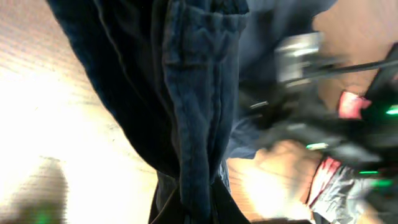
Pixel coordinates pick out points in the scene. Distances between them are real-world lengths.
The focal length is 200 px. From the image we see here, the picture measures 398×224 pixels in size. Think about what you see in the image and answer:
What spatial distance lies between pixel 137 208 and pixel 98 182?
79 mm

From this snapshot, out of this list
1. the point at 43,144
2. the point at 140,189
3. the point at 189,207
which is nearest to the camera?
the point at 189,207

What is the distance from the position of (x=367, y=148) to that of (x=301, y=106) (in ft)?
0.248

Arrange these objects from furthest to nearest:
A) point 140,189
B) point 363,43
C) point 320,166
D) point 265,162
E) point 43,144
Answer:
point 320,166, point 363,43, point 265,162, point 140,189, point 43,144

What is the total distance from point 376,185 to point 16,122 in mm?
378

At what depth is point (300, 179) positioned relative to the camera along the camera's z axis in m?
0.530

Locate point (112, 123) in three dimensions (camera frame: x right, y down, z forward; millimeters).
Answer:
(-111, 14, 255)

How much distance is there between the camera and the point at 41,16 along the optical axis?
0.634 feet

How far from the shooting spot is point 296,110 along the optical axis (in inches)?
9.05

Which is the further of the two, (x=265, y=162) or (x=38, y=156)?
(x=265, y=162)

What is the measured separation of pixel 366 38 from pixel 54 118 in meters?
0.651

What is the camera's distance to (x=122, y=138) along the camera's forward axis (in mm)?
268

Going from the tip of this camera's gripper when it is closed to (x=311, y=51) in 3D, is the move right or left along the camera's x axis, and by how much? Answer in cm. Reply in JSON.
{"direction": "right", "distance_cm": 10.9}

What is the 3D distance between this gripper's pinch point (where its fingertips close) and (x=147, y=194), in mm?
249

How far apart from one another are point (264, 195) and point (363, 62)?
425 millimetres

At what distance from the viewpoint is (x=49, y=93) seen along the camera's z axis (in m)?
0.214

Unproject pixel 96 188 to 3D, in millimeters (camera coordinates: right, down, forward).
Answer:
(-140, 102, 269)

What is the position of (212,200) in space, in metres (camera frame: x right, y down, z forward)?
(0.004, 0.030, 0.069)

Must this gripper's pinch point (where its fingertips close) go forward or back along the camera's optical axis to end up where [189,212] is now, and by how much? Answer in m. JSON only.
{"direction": "back", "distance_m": 0.027}

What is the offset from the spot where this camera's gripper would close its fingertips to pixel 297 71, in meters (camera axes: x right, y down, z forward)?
(0.102, -0.076, 0.112)

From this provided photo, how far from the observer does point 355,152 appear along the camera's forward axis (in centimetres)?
21.3

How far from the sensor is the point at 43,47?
201 millimetres

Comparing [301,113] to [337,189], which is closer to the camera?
[301,113]

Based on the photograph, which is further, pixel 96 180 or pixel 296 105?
pixel 96 180

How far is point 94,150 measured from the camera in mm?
254

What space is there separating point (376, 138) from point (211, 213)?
213 millimetres

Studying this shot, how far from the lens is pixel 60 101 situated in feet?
0.726
